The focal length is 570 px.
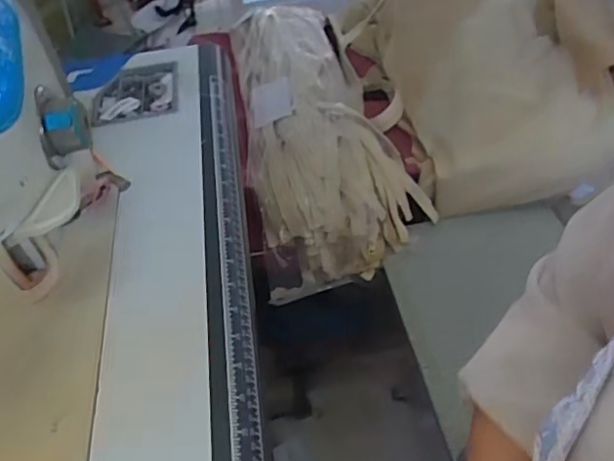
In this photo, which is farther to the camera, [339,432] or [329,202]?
[339,432]

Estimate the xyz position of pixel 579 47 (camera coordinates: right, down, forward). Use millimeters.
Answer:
(410, -276, 852)

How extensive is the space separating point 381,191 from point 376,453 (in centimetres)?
61.0

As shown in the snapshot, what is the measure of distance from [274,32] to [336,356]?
0.653 meters

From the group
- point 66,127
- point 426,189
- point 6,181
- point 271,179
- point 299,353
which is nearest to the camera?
point 6,181

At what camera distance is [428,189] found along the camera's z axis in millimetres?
868

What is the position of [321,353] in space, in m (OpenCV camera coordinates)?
(0.030, 0.251, 1.164)

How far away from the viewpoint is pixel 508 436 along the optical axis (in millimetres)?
335

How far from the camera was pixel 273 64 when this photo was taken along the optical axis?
3.236ft

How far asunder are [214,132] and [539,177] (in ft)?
1.628

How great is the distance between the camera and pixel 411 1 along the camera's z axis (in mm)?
1021

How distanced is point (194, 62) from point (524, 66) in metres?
0.503

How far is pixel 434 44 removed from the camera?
40.85 inches

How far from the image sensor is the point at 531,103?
0.836 m

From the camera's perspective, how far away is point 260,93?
942mm

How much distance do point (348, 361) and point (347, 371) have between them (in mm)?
21

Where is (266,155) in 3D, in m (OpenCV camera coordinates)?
(-0.057, -0.106, 0.806)

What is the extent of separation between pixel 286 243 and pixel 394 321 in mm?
499

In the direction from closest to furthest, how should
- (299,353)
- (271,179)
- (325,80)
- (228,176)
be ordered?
(228,176) < (271,179) < (325,80) < (299,353)

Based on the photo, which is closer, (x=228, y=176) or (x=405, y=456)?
(x=228, y=176)

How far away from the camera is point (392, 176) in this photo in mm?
842

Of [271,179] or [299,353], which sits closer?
[271,179]

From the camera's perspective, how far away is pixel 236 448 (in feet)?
1.241
